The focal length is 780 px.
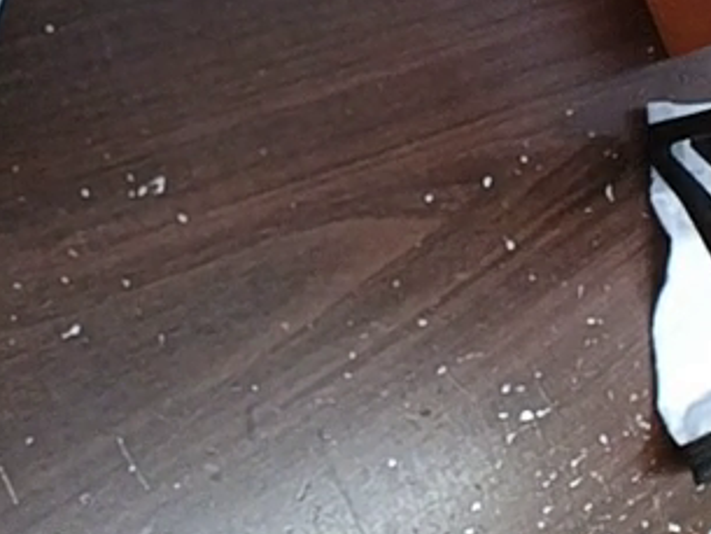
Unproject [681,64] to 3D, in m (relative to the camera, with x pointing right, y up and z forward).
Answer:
(0.163, 0.097, 0.358)

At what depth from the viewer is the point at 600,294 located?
0.32 metres

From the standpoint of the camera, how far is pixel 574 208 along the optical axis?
315 millimetres

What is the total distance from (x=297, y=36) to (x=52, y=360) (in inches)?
5.31

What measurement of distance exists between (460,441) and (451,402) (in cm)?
1.6

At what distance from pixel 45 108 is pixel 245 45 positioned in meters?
0.07

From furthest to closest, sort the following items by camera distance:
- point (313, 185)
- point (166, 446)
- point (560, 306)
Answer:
1. point (560, 306)
2. point (313, 185)
3. point (166, 446)

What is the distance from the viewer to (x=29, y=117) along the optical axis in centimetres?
21.7

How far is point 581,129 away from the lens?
320mm

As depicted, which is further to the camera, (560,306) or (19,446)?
(560,306)

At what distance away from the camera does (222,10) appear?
248 mm

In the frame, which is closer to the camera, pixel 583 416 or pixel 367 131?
pixel 367 131

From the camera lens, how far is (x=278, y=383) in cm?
25.1

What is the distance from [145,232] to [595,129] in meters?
0.20

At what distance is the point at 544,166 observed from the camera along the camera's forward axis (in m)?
0.31

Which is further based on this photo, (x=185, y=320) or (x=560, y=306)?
(x=560, y=306)

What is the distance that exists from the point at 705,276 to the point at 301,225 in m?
0.20

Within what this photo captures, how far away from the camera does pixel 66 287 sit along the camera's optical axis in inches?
8.69

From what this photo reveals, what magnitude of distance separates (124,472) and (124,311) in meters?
0.05

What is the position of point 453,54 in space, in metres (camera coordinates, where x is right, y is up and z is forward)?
(0.038, 0.080, 0.291)

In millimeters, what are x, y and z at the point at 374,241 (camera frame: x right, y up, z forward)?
(6, 9, 270)

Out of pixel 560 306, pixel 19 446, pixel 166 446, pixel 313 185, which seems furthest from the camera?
pixel 560 306

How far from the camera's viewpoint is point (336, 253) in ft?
0.86
